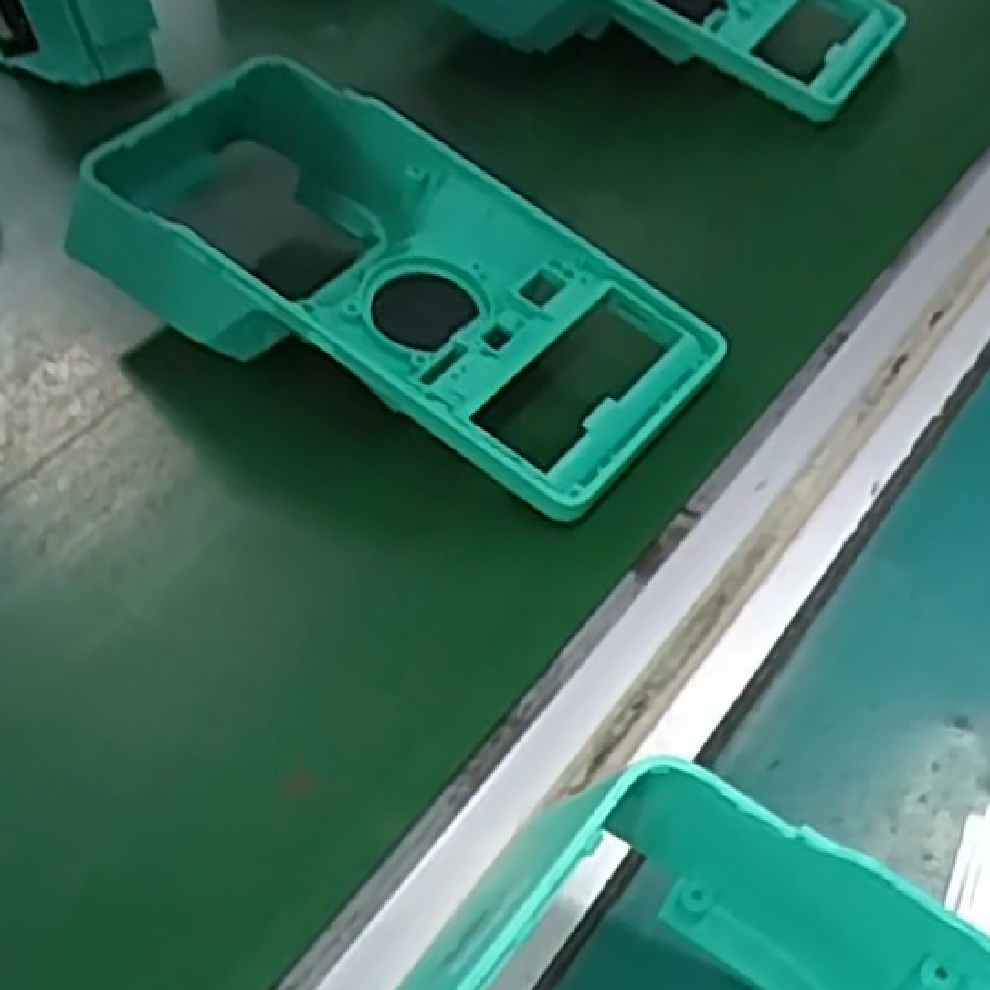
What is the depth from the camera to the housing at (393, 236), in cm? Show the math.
Opposite edges: (139, 125), (638, 457)
True span across the line of sight: about 17.0 cm
Span in pixels = sqrt((638 - 139)^2 + (457 - 125)^2) = 599 px
Focal length: about 1280 px
Depth = focal length * true span / span in pixels = 1280 * 17.0 / 599 = 36.3 cm
